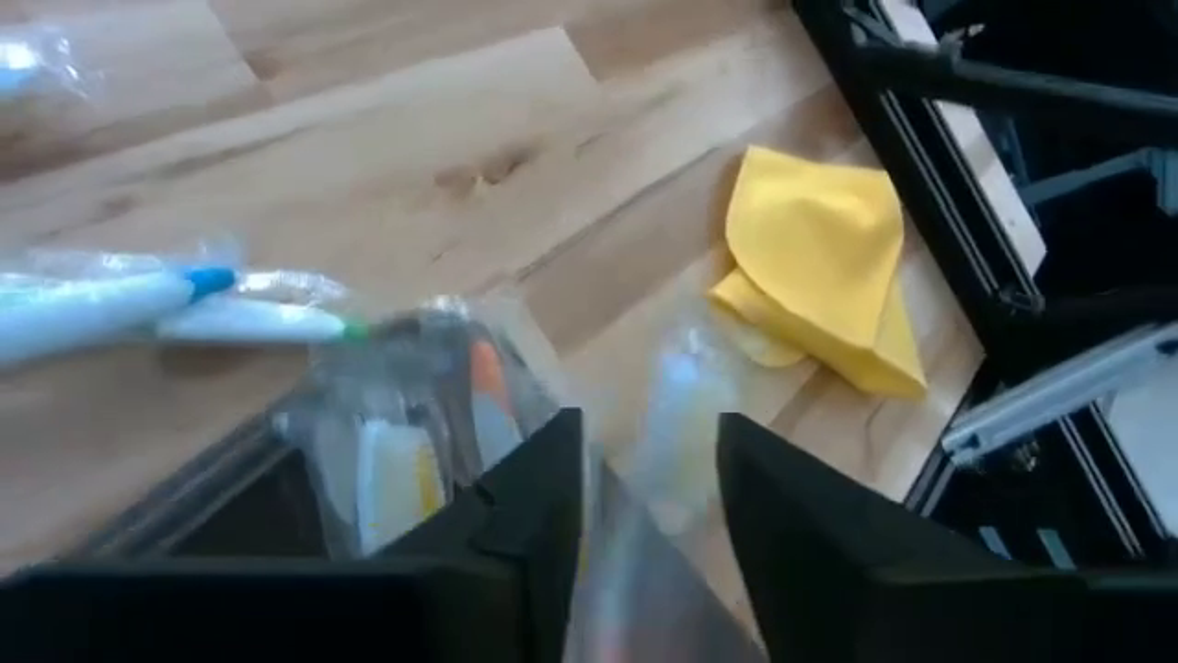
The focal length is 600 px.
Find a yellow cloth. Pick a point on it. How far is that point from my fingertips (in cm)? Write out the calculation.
Where the fingertips would meet: pixel (648, 441), depth ≈ 11.0 cm
Yellow cloth: pixel (816, 221), depth ≈ 31.3 cm
Ahead = object depth - fingertip depth = 31.3 - 11.0 = 20.3 cm
Right of the fingertips ≈ 10.8 cm
Down from the fingertips ≈ -7.9 cm
Total distance = sqrt(ahead^2 + right^2 + down^2) = sqrt(20.3^2 + 10.8^2 + (-7.9)^2) = 24.3 cm
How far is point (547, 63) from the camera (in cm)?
27.9
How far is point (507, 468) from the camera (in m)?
0.08
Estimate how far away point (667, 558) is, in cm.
24.7
